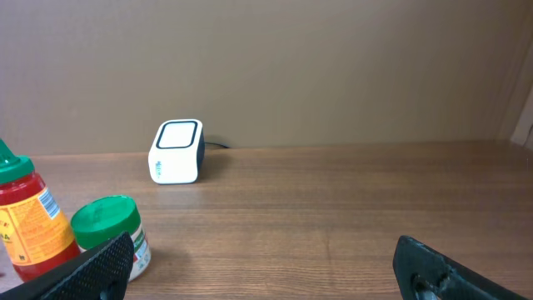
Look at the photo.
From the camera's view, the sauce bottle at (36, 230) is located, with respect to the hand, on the left.
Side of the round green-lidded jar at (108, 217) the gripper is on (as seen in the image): right
